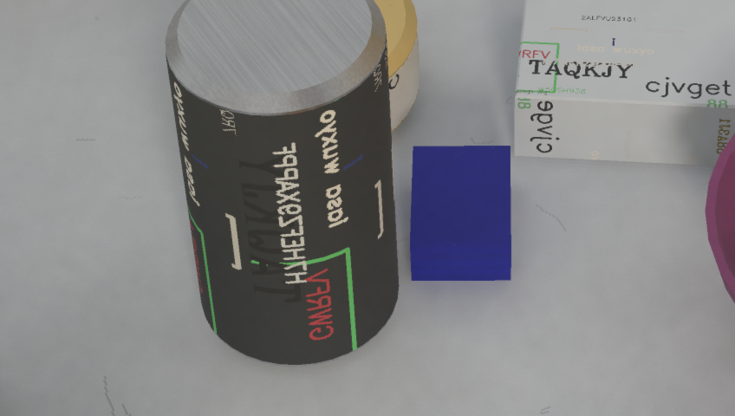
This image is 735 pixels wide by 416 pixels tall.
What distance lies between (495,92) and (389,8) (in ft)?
0.170

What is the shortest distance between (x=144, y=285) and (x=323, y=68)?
14.2cm

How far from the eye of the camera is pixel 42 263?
2.589ft

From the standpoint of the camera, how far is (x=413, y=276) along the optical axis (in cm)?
77.5

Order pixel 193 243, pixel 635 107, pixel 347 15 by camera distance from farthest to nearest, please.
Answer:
pixel 635 107
pixel 193 243
pixel 347 15

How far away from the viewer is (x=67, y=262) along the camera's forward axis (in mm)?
789

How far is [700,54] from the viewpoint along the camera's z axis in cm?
80.4

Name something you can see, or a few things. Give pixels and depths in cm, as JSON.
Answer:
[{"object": "can", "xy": [287, 172], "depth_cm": 68.3}]

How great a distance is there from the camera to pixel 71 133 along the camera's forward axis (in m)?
0.833

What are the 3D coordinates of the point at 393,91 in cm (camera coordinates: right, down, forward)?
(0.9, -4.1, 80.8)

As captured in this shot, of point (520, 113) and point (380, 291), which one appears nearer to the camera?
point (380, 291)

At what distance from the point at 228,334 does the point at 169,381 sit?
2.5cm

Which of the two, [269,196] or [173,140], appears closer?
[269,196]

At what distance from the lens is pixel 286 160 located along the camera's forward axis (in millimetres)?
679

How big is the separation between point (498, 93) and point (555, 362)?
0.421 feet

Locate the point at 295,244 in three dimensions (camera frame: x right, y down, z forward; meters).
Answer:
(-0.022, 0.011, 0.705)

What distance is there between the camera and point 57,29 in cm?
87.2

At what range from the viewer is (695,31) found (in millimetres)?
812
